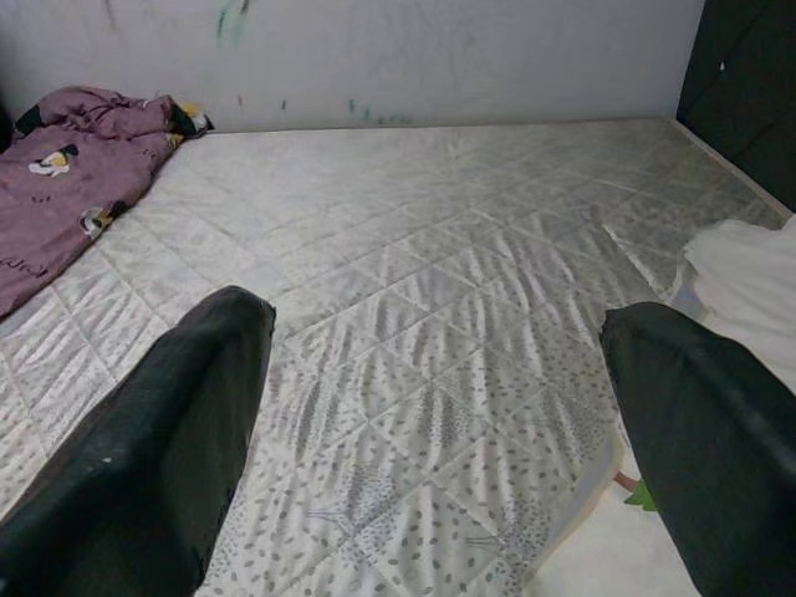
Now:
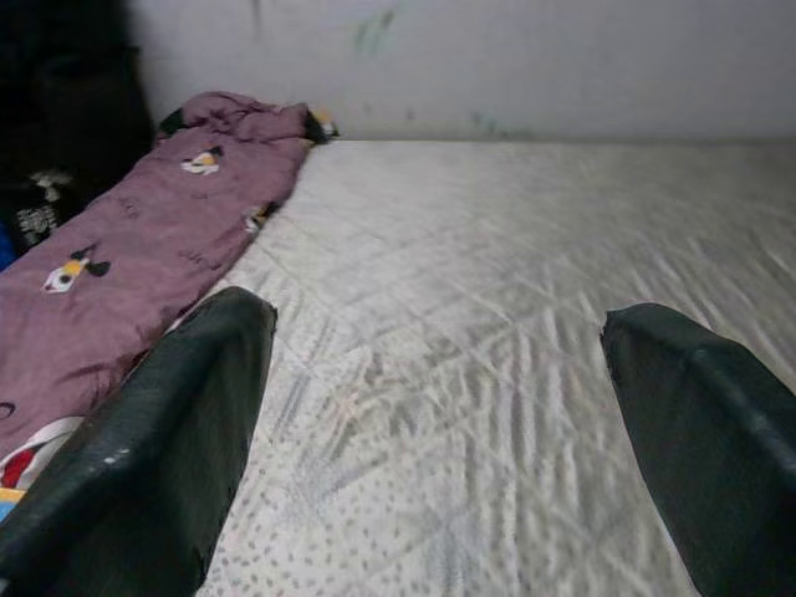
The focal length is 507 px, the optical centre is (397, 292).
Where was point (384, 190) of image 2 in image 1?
[245, 184]
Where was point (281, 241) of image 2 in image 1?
[123, 243]
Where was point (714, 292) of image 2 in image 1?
[542, 268]
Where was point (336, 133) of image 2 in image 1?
[210, 126]
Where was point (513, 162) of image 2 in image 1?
[382, 148]
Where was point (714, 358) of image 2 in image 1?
on the gripper
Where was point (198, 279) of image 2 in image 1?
[17, 287]
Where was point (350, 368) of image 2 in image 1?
hidden
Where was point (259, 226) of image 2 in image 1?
[102, 228]
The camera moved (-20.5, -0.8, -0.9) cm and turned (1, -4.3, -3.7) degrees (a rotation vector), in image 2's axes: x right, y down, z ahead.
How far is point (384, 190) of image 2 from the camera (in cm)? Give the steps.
In image 1: (245, 184)
Lens distortion: small
Without the rotation = (245, 184) rotated by (-1, 4.3, 3.7) degrees = (293, 187)
Parallax in x = 293 - 384 = -91 px
Pixels from centre = 293 - 397 = -104 px
Depth = (focal length * move right - pixels from centre * move ahead) / parallax = (507 * (-20.5) - (-104) * (-0.9)) / (-91) = (-10393.5 - 93.6) / (-91) = -10487.1 / (-91) = 115.2 cm
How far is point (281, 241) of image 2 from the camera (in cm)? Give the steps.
In image 1: (123, 243)
Lens distortion: small
Without the rotation = (123, 243) rotated by (-1, 4.3, 3.7) degrees = (174, 238)
Parallax in x = 174 - 281 = -107 px
Pixels from centre = 174 - 397 = -223 px
Depth = (focal length * move right - pixels from centre * move ahead) / parallax = (507 * (-20.5) - (-223) * (-0.9)) / (-107) = (-10393.5 - 200.7) / (-107) = -10594.2 / (-107) = 99.0 cm
